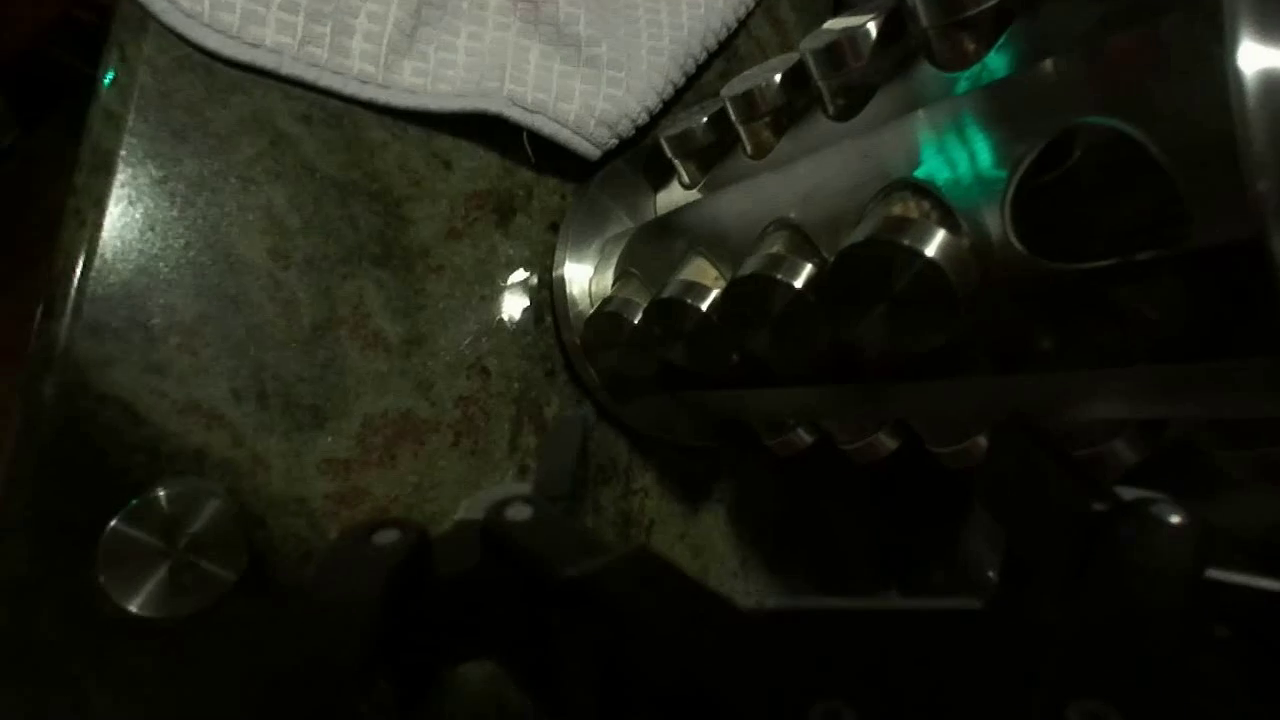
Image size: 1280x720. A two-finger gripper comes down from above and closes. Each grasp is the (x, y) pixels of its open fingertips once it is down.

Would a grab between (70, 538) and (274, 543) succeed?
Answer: Yes

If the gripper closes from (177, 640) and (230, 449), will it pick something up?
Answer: Yes

